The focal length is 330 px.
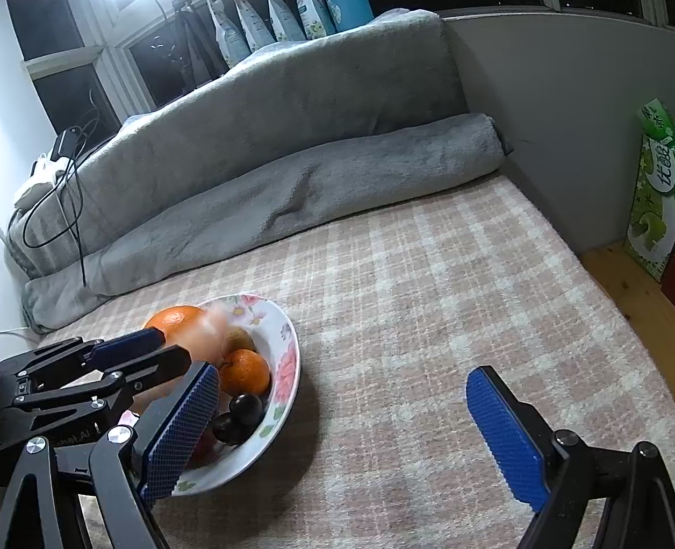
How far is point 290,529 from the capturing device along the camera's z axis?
0.490ft

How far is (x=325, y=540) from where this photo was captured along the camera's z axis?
0.140 meters

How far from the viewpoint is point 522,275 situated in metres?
0.232

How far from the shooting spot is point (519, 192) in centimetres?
29.9

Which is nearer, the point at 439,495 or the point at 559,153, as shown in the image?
the point at 439,495

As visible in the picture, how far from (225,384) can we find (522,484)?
0.193m

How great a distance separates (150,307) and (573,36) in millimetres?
663

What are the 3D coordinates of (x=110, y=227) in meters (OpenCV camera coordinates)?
(-0.349, -0.072, 0.419)

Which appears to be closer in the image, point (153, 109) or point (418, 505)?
point (418, 505)

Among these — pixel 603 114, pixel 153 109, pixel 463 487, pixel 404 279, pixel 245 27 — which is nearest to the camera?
pixel 463 487

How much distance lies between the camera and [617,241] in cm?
48.3

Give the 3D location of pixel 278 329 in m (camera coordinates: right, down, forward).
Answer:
(-0.043, 0.040, 0.237)

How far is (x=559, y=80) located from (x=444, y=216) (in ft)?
0.891

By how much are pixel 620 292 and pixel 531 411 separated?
555mm

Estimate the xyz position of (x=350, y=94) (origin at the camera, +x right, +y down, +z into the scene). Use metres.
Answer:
(0.014, -0.202, 0.333)

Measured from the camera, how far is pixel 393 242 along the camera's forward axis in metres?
0.315

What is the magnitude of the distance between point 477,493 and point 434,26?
412 mm

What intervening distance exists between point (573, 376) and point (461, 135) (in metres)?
0.267

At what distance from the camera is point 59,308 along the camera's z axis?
0.436 meters

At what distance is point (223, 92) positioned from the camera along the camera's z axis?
0.321 metres

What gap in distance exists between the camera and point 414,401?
191 millimetres

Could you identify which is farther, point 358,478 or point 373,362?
point 373,362

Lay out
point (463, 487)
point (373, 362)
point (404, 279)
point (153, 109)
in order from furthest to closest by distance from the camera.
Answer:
point (153, 109)
point (404, 279)
point (373, 362)
point (463, 487)
